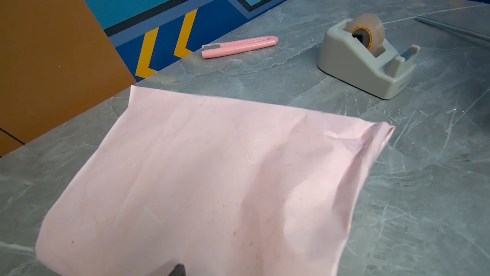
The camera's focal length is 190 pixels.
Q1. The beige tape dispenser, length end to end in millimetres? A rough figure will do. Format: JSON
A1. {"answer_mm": 117}

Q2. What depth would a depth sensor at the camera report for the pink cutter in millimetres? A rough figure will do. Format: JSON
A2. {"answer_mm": 354}

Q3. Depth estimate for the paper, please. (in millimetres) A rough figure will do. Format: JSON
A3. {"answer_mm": 122}

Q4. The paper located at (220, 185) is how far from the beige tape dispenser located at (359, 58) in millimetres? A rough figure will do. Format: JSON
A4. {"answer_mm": 244}

